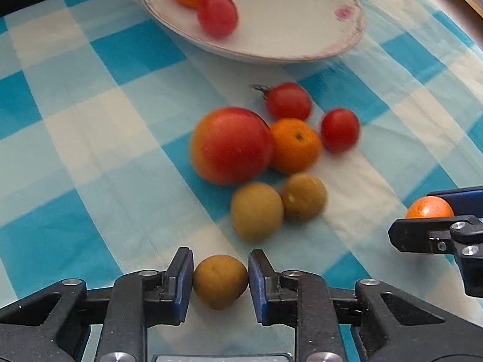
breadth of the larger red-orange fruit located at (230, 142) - 4.3cm.
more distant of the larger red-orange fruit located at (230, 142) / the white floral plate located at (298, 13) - The white floral plate.
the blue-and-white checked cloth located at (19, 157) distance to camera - 18.1cm.
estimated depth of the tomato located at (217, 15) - 22.5cm.
